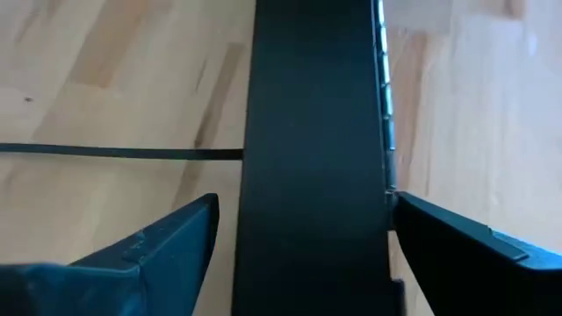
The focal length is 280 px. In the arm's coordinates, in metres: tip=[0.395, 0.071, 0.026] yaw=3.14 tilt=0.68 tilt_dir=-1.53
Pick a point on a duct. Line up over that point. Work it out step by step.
Duct: pixel (313, 132)
Going straight down, the gripper lands at: (306, 206)
Gap right in the image ≈ 0.003 m
Gap up in the image ≈ 0.026 m
Image right, in the arm's axes = (cos(yaw), sin(yaw)) = (cos(3.14), sin(3.14)) = (-1.000, 0.002)
Image up, in the arm's axes = (-sin(yaw), cos(yaw)) = (-0.002, -1.000)
Move = gap right × image right + gap up × image up = 0.003 × (-1.000, 0.002) + 0.026 × (-0.002, -1.000) = (-0.003, -0.026) m
New position = tip + move = (0.395, 0.071) + (-0.003, -0.026) = (0.392, 0.045) m
Distance to move = √((-0.003)² + (-0.026)²) = 0.026 m
Lined up before moving (within 0.02 m)? 0.026 ≥ 0.02, so no
